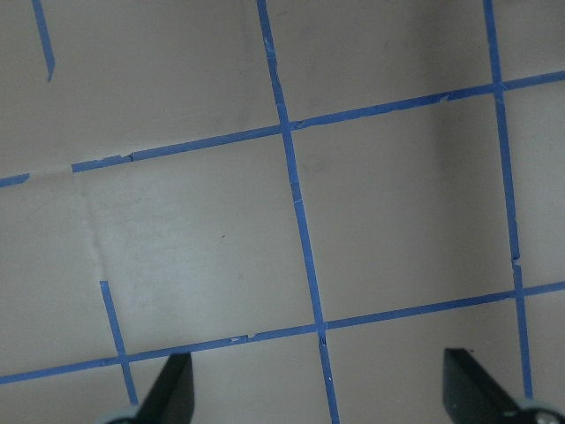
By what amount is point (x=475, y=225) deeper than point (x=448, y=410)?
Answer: 333 millimeters.
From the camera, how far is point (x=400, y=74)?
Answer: 450 millimeters.
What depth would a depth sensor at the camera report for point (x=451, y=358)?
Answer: 138 millimeters.
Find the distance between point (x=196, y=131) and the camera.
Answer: 464 millimeters.
